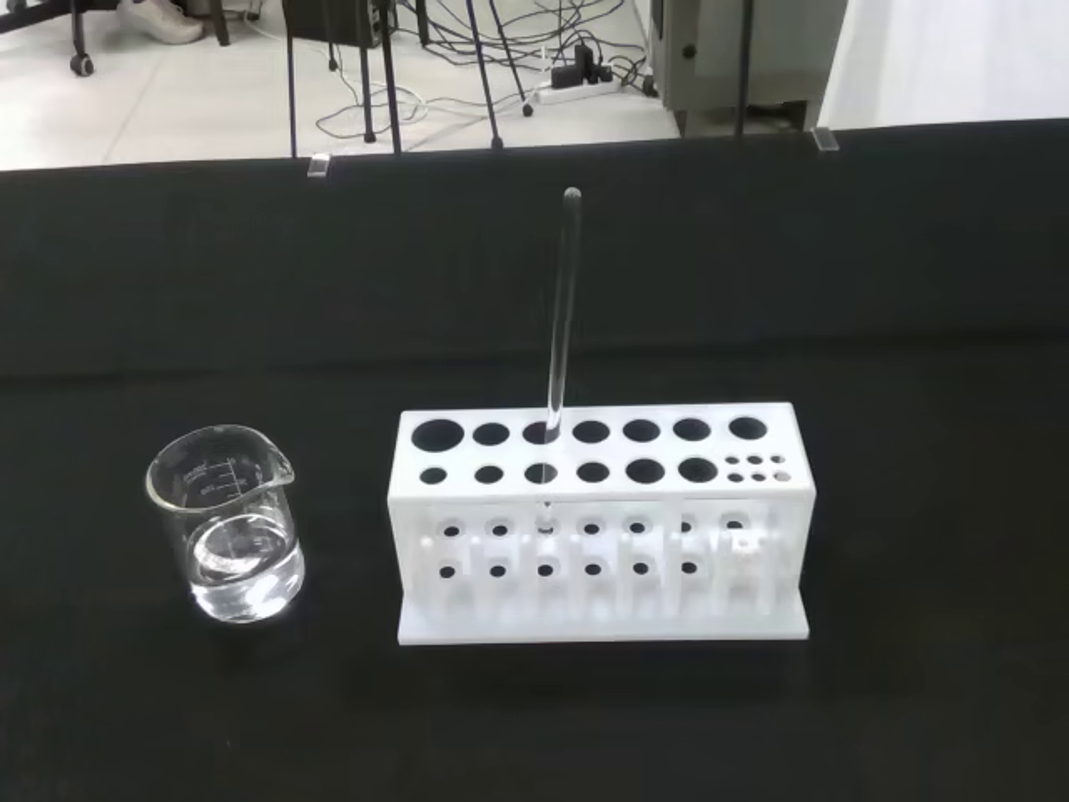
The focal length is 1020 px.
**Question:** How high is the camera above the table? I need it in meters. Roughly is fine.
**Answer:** 0.48 meters.

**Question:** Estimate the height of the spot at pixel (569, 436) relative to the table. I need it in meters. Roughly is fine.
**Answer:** 0.09 meters.

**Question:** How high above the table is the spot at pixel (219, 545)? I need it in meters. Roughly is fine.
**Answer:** 0.06 meters.

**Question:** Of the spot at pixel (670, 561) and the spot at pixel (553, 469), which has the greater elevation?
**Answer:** The spot at pixel (553, 469).

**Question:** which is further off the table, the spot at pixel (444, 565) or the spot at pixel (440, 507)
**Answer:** The spot at pixel (440, 507).

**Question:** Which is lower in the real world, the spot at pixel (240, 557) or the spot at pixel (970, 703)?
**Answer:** The spot at pixel (970, 703).

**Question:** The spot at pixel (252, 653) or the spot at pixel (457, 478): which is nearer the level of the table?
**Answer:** The spot at pixel (252, 653).

